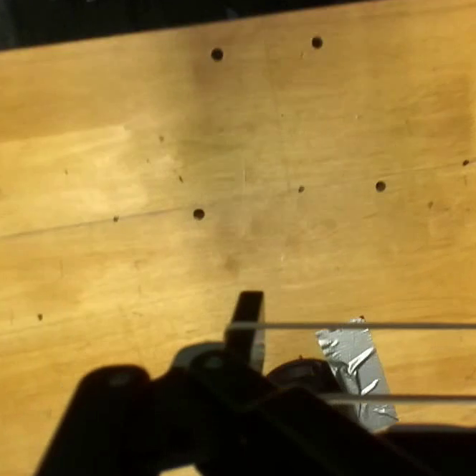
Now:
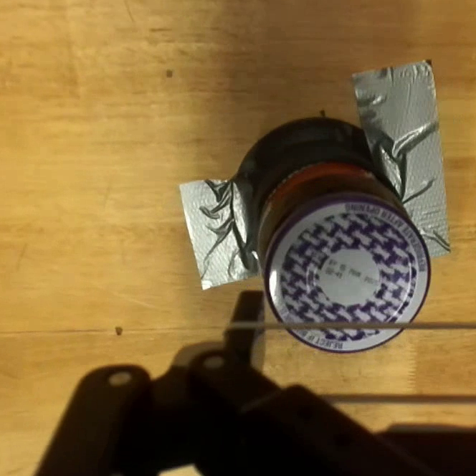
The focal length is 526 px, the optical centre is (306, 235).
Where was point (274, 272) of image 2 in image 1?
out of view
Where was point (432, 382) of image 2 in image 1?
out of view
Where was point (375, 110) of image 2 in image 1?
[334, 349]
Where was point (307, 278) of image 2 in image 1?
out of view
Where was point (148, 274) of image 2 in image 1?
hidden
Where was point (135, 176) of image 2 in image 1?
hidden
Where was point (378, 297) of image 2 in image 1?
out of view
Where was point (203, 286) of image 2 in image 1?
hidden
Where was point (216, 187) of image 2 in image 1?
hidden
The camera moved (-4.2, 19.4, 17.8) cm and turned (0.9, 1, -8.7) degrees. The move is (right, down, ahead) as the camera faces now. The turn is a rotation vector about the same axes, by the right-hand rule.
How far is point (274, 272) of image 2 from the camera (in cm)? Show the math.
Match in image 1: out of view, so can't triangulate
Depth ≈ 20.1 cm
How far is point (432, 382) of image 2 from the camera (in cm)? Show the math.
Match in image 1: out of view, so can't triangulate
Depth ≈ 37.9 cm
